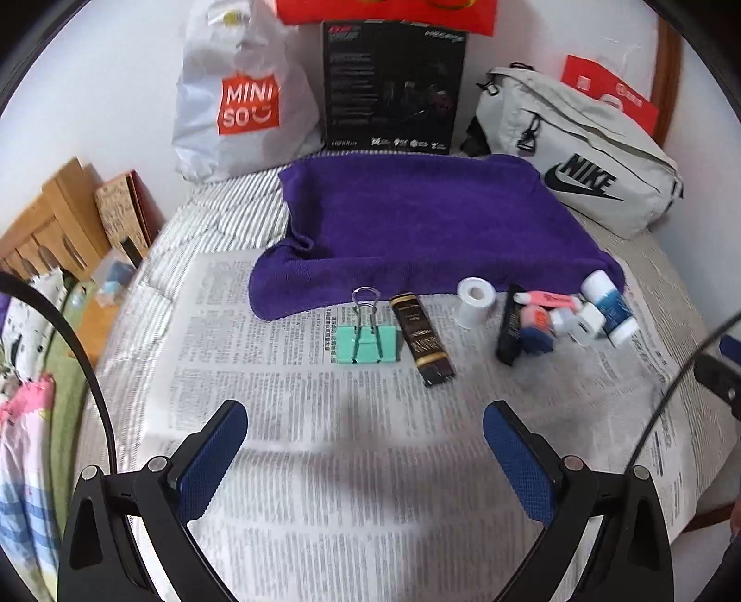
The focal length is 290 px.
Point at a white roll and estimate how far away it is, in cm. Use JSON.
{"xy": [477, 295], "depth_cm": 20.8}
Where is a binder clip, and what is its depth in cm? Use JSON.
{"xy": [361, 343], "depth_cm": 19.8}
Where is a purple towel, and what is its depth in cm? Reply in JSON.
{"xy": [394, 224], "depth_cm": 28.5}
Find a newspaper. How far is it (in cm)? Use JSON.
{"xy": [364, 483], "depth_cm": 14.9}
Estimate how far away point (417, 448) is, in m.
0.162
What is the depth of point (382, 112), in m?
0.355
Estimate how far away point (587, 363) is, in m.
0.197
